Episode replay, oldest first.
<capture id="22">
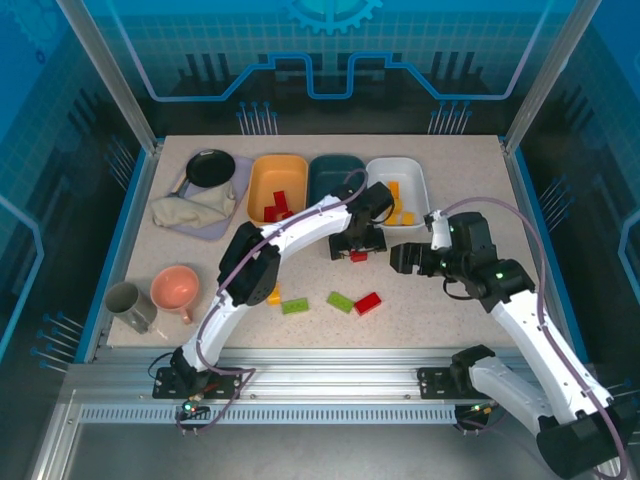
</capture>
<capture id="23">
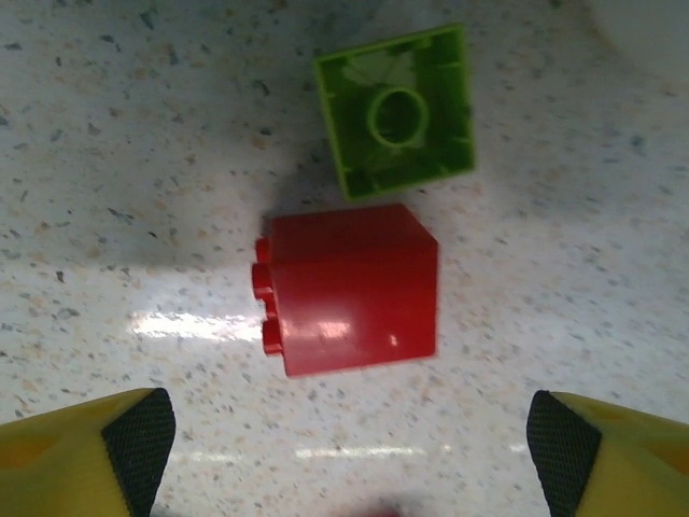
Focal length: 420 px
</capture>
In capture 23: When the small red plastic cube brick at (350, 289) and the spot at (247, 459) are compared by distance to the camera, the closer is the small red plastic cube brick at (350, 289).
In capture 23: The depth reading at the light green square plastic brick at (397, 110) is 9.9 cm.
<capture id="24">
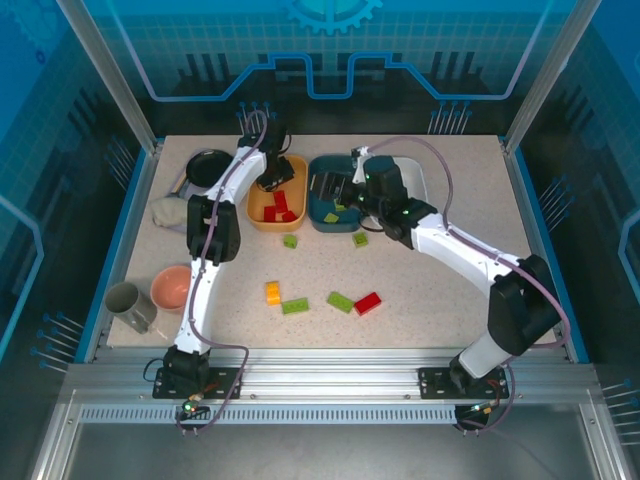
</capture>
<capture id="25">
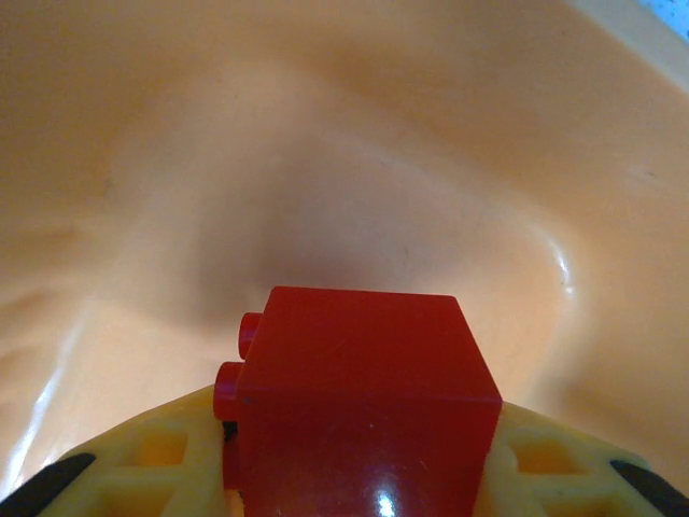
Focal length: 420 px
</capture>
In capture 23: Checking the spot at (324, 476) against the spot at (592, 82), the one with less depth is the spot at (592, 82).
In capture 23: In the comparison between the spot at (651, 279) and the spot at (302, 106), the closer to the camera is the spot at (302, 106).
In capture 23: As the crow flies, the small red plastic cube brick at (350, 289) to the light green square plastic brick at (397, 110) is 4.4 cm.
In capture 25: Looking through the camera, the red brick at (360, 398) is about 6.4 cm away.
